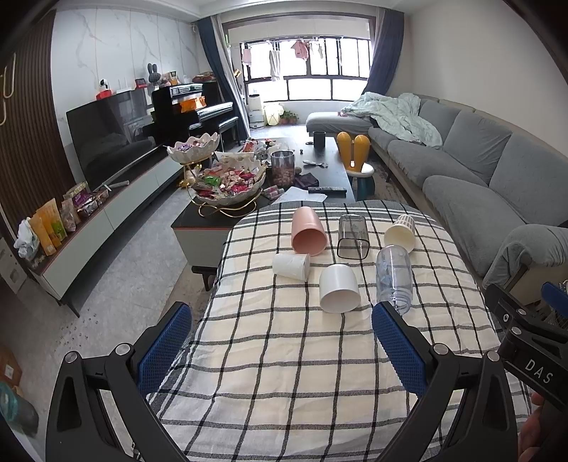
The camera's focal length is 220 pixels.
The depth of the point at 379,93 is 96.8 inches.
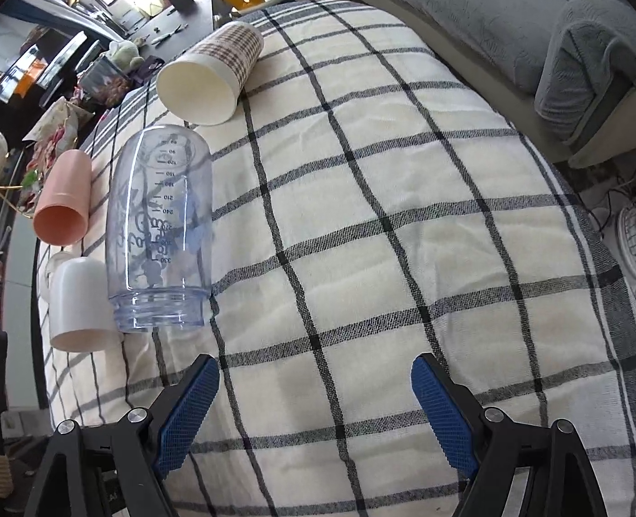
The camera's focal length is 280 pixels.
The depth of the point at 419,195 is 5.8 inches.
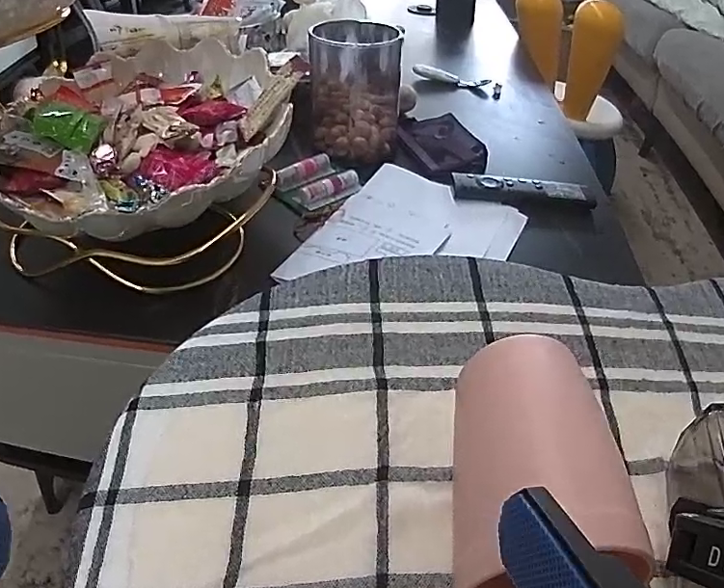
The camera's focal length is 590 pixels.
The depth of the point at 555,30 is 41.7 inches.
